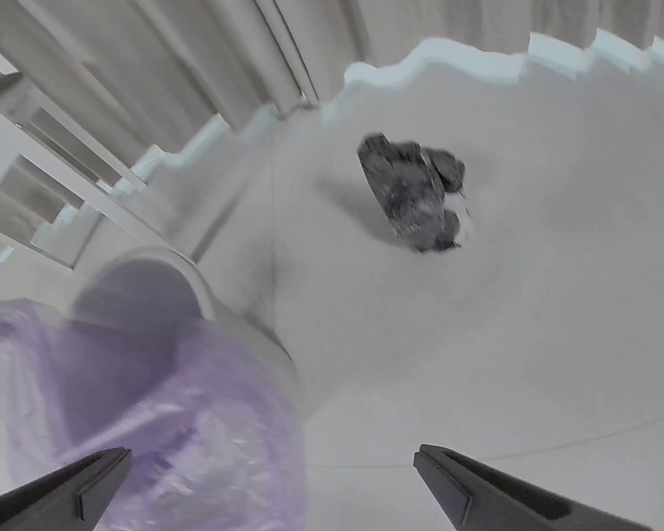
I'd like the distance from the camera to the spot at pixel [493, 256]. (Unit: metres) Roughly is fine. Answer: 0.41 metres
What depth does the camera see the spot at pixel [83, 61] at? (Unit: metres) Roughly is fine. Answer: 0.44 metres
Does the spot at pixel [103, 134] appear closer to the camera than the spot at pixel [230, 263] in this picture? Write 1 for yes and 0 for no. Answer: 0
